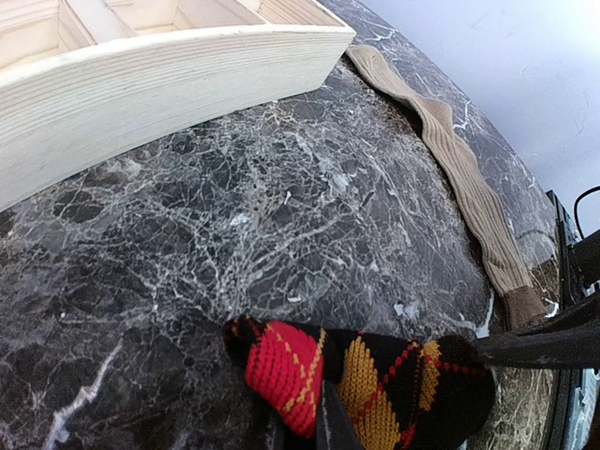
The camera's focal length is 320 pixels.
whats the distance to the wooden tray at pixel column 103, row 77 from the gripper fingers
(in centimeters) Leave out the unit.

12.0

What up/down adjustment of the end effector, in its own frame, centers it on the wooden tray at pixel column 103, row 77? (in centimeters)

up by 9.6

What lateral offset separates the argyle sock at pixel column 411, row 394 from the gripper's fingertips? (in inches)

right by 1.4

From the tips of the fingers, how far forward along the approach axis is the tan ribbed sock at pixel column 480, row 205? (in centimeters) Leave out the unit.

17.0

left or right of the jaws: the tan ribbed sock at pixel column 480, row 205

right

